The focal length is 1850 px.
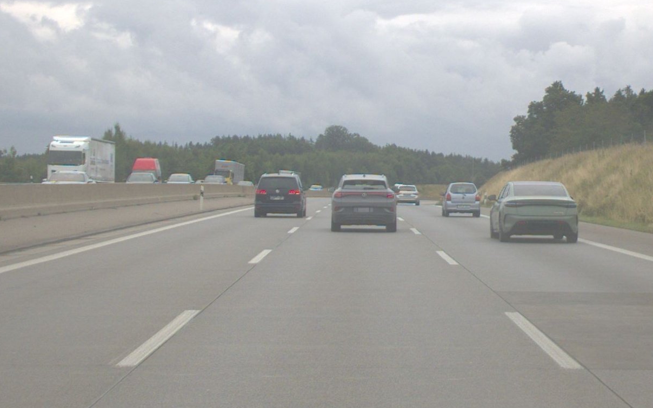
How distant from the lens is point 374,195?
162ft

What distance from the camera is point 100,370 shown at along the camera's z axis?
14.2 meters

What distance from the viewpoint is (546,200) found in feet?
138

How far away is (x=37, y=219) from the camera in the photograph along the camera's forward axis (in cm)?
4697

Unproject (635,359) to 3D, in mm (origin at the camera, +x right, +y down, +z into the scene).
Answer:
(2577, 1285, 15350)

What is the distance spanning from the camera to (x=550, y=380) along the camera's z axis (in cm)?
1386

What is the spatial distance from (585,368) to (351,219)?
3506cm

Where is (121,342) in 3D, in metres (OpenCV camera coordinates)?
(-1.82, 1.23, 16.56)

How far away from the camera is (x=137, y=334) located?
17.3 metres

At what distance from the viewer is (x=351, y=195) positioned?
49795mm

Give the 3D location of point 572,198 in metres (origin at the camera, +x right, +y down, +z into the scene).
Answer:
(5.62, -0.13, 42.19)

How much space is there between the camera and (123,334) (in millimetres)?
17297

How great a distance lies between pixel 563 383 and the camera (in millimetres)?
13687
